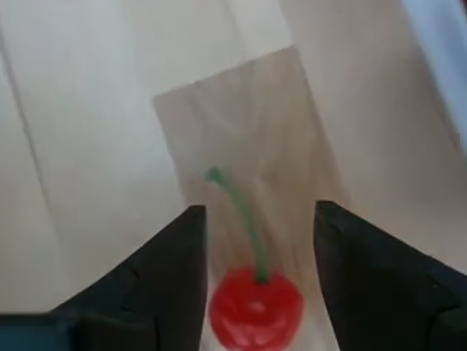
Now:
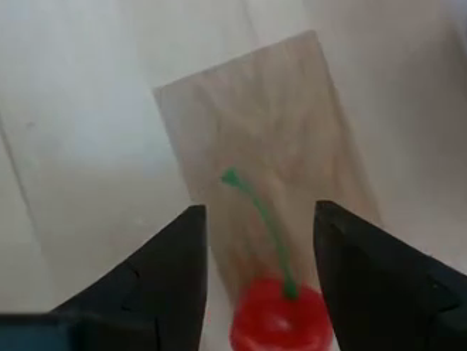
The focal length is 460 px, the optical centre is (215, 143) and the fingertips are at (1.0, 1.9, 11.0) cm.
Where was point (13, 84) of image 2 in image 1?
[37, 91]
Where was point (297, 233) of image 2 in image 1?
[274, 227]
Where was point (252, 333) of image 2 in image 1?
[228, 313]
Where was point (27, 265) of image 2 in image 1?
[46, 254]
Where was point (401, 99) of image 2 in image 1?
[371, 109]
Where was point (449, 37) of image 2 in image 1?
[413, 53]
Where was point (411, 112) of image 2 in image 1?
[380, 121]
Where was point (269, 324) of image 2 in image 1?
[243, 306]
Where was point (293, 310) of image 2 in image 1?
[264, 293]
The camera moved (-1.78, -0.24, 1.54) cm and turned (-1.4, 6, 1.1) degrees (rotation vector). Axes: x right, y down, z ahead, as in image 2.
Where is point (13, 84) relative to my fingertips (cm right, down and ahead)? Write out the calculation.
Match in image 1: (37, 91)
Lens distortion: small
Corrected for the turn = (37, 91) rotated by (1.4, -6, -1.1) degrees = (-23, 81)
Parallax in x = -23 − 13 = -36 px
Pixels from centre = -23 − 215 = -238 px
Depth = (focal length × move right − pixels from centre × move ahead) / parallax = (460 × (-1.78) − (-238) × 1.54) / (-36) = (-818.8 − (-366.52)) / (-36) = -452.28 / (-36) = 12.6 cm
Right of the camera = (x − centre x) × depth / focal length = (13 − 215) × 12.6 / 460 = -5.5 cm
Down from the camera = (y − centre y) × depth / focal length = (84 − 143) × 12.6 / 460 = -1.6 cm
Offset = (right, down, depth) − fingertips = (-5.5, -1.6, 12.6) − (1.0, 1.9, 11.0) = (-6.5, -3.5, 1.6) cm
Between the fingers? no
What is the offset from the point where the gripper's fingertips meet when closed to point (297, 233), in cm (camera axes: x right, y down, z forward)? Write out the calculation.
Match in image 1: (274, 227)
Lens distortion: small
Corrected for the turn = (274, 227) rotated by (1.4, -6, -1.1) degrees = (227, 214)
Parallax in x = 227 − 297 = -70 px
Pixels from centre = 227 − 215 = 12 px
Depth = (focal length × move right − pixels from centre × move ahead) / parallax = (460 × (-1.78) − 12 × 1.54) / (-70) = (-818.8 − 18.48) / (-70) = -837.28 / (-70) = 12.0 cm
Right of the camera = (x − centre x) × depth / focal length = (297 − 215) × 12.0 / 460 = 2.1 cm
Down from the camera = (y − centre y) × depth / focal length = (233 − 143) × 12.0 / 460 = 2.3 cm
Offset = (right, down, depth) − fingertips = (2.1, 2.3, 12.0) − (1.0, 1.9, 11.0) = (1.1, 0.4, 1.0) cm
Between the fingers? maybe
